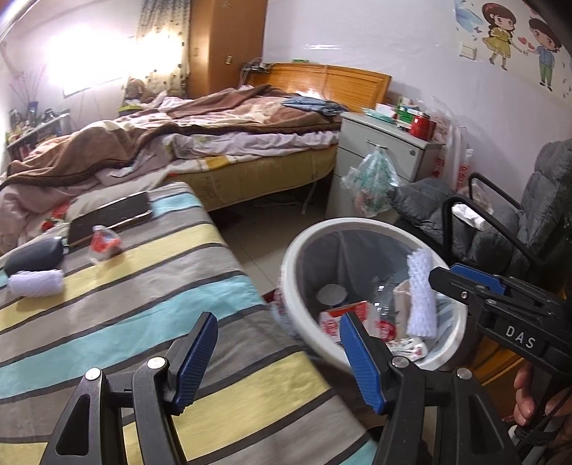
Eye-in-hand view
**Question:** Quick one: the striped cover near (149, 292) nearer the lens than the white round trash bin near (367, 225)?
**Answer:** yes

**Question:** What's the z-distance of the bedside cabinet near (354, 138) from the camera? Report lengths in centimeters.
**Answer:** 92.0 centimeters

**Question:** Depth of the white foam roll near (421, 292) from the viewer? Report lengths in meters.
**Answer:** 0.241 meters

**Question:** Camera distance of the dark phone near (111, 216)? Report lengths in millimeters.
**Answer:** 298 millimeters

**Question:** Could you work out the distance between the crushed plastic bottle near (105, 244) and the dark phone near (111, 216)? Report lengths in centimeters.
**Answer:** 9.4 centimeters

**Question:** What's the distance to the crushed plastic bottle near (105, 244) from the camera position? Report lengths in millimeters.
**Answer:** 231 millimeters

